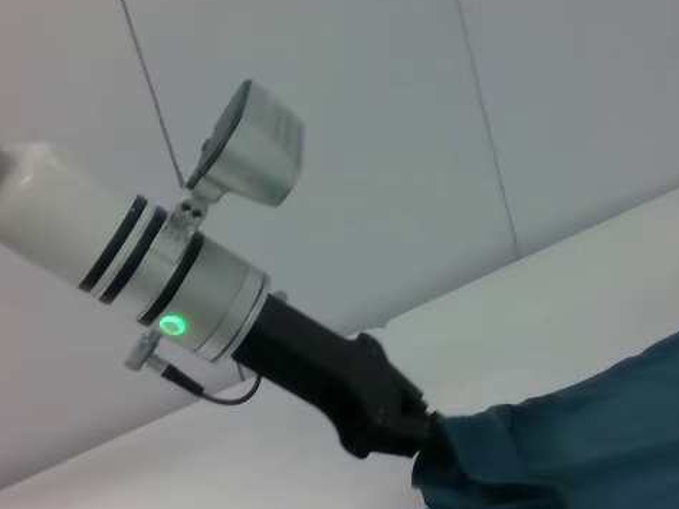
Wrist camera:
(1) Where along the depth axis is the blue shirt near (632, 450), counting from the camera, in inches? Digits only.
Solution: 21.6
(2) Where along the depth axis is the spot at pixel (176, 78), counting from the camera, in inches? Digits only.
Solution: 34.2
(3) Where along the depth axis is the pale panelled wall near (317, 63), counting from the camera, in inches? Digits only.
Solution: 36.9
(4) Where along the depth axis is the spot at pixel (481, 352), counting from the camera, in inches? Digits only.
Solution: 31.7
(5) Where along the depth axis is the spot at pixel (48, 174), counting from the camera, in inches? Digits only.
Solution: 18.0
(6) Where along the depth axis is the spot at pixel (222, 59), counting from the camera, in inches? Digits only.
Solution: 34.9
